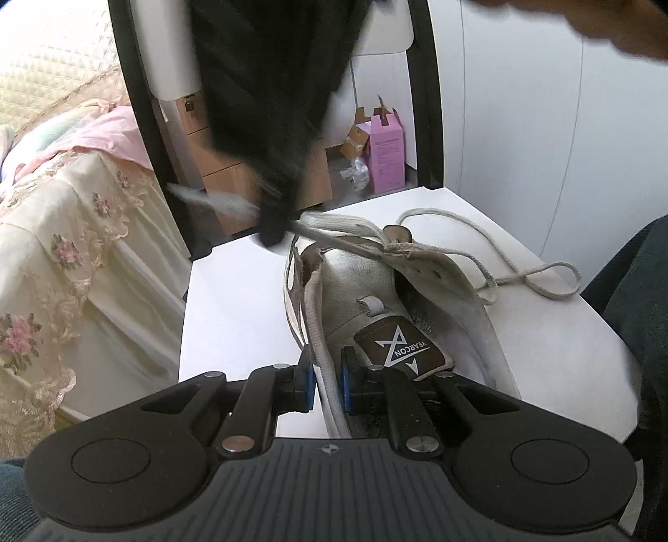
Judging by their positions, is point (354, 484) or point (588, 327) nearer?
point (354, 484)

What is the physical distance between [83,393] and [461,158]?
100.2 cm

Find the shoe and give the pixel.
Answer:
(388, 300)

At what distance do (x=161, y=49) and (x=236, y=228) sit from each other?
83.0 centimetres

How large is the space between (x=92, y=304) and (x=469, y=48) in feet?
3.067

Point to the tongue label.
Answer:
(399, 348)

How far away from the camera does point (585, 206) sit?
47.0 cm

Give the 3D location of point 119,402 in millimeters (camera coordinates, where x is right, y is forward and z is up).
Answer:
(-255, 298, -150)

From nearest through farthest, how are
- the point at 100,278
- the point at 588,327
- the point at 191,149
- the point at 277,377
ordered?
the point at 277,377, the point at 588,327, the point at 100,278, the point at 191,149

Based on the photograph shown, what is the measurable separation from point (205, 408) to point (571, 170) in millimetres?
714

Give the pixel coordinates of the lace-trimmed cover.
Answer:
(63, 234)

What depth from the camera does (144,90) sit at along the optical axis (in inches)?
9.27

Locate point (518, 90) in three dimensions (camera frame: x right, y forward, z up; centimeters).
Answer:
(42.4, 50.9, 42.3)

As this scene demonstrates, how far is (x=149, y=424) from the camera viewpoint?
2.37 inches

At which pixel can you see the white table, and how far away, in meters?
[238,304], 0.291 meters

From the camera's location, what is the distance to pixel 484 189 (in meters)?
0.786

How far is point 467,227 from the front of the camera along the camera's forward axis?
0.321m

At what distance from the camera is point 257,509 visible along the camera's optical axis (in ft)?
0.137

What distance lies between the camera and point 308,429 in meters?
0.191

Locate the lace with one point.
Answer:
(525, 276)

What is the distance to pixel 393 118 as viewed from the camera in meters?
1.010

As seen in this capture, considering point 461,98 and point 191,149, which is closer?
point 461,98
